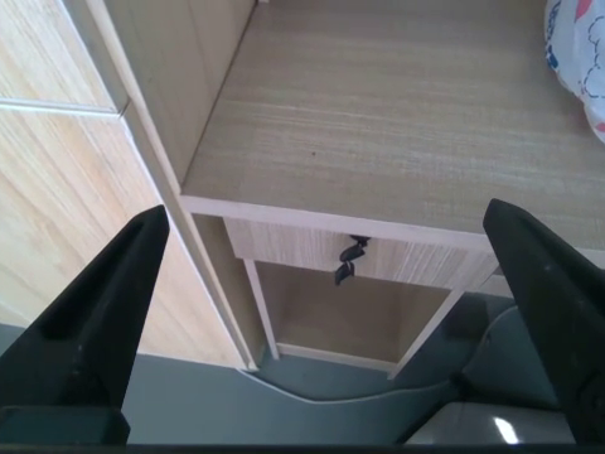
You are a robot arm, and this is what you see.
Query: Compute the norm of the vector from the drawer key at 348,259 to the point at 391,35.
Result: 26 centimetres
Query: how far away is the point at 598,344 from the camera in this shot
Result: 8 centimetres
